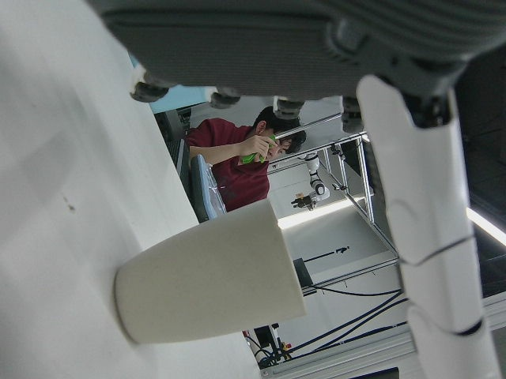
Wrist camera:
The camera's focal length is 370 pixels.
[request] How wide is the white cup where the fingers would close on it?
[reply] 2.6 inches.
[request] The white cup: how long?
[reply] 4.3 inches.
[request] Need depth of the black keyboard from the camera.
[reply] 29.9 inches.
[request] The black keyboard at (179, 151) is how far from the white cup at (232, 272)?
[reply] 23.1 inches.
